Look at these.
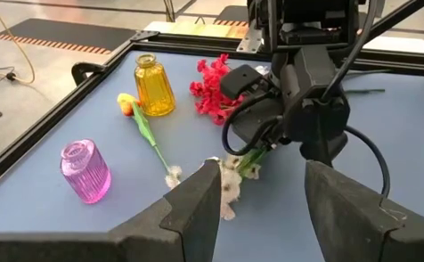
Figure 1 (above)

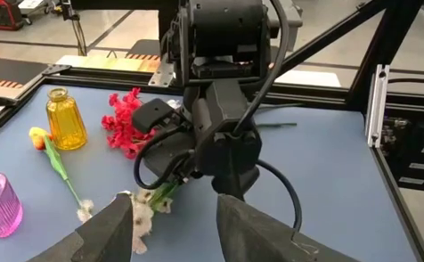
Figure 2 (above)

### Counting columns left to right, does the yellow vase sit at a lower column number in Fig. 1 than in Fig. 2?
no

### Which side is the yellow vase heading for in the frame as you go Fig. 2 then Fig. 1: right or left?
right

